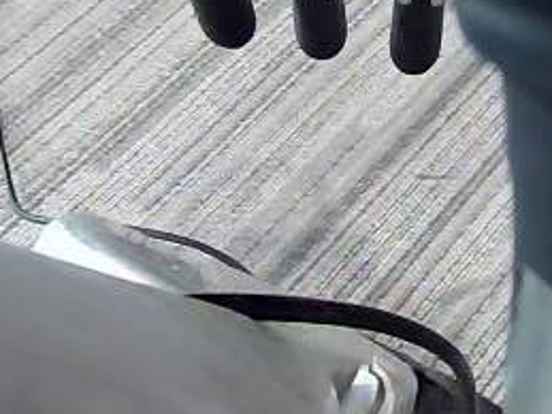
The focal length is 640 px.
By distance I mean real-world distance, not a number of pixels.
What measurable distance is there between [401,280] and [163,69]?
0.285 meters

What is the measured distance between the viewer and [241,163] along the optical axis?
0.545 meters

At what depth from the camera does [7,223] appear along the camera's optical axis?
0.555 metres

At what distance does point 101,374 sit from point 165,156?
449 mm

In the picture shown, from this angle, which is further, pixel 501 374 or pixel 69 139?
pixel 69 139

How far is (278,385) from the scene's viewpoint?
0.174 metres

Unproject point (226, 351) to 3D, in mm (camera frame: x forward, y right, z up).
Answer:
(160, -12, -35)

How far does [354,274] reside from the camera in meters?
0.494

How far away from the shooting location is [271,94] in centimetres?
56.8

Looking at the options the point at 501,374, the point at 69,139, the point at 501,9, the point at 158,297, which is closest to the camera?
the point at 501,9

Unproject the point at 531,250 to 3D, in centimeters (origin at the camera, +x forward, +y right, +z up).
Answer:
(6.6, 2.8, -0.5)

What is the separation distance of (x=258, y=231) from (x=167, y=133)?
0.401 feet

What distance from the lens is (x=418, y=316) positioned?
47.5cm

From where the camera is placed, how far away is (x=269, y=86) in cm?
57.2

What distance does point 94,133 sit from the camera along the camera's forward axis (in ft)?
1.891

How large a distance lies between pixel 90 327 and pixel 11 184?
1.565ft

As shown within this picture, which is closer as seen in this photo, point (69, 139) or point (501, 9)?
point (501, 9)

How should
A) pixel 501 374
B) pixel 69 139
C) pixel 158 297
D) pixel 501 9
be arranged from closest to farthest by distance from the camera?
1. pixel 501 9
2. pixel 158 297
3. pixel 501 374
4. pixel 69 139

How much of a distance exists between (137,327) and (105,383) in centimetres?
2.0

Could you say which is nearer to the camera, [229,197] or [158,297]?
[158,297]

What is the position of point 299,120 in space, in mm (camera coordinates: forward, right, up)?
(554, 20, 75)

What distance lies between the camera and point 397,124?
1.764ft

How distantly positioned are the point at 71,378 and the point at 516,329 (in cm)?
7.4
